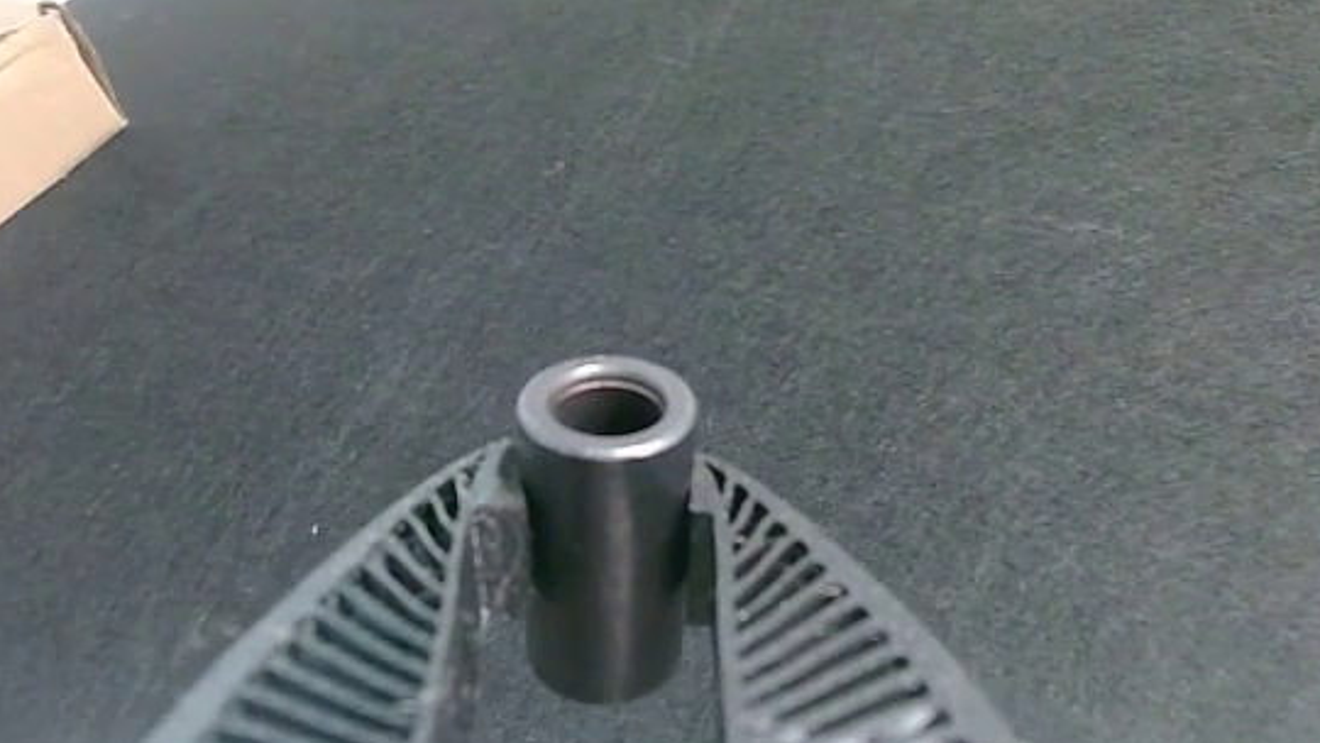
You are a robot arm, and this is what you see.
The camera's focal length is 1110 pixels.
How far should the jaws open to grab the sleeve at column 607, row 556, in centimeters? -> approx. 1.7 centimeters
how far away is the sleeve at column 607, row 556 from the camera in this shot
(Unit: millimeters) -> approx. 122 millimeters
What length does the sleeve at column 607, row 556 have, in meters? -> approx. 0.041 meters
